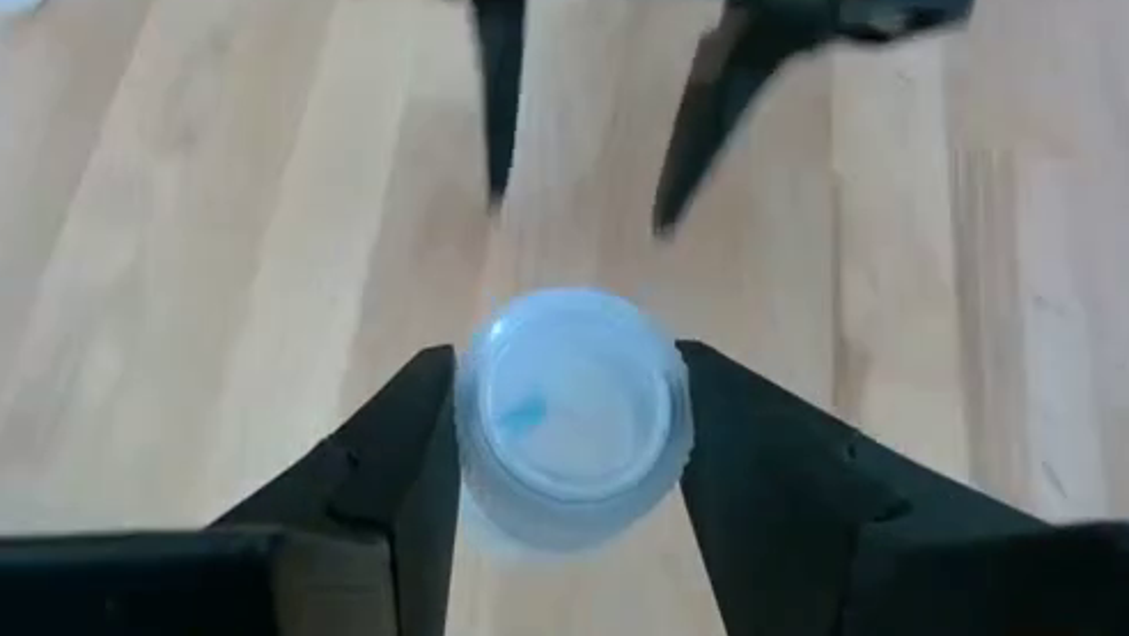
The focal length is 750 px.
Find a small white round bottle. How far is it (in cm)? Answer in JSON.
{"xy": [572, 421], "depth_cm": 9.1}
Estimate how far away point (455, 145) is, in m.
0.326
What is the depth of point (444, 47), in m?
0.345
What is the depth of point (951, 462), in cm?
26.4
